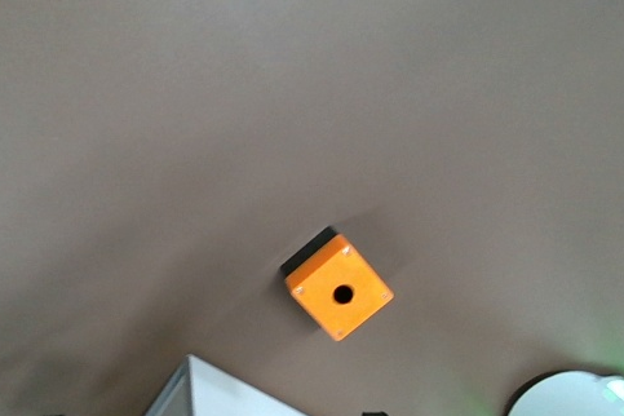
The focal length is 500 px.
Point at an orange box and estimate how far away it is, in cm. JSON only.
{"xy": [328, 277], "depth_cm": 48.0}
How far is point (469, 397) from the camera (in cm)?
63.1
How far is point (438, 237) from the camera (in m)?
0.549
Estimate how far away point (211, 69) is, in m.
0.464
